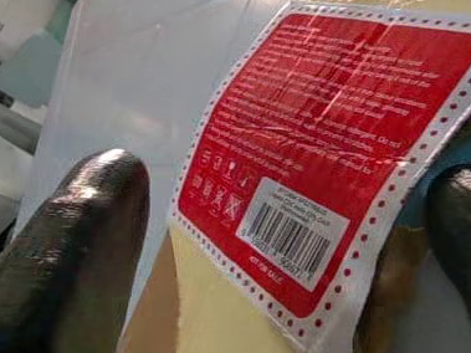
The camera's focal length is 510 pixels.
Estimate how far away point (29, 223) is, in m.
0.074
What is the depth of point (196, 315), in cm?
14.2
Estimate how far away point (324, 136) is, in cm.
12.8
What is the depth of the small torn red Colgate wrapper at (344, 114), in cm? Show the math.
Real span ≈ 8.4 cm
Opposite edges: (245, 293), (402, 10)
Span in pixels = √((402 - 245)² + (293 - 10)²) = 324 px
Depth = focal length × real span / span in pixels = 510 × 8.4 / 324 = 13.2 cm
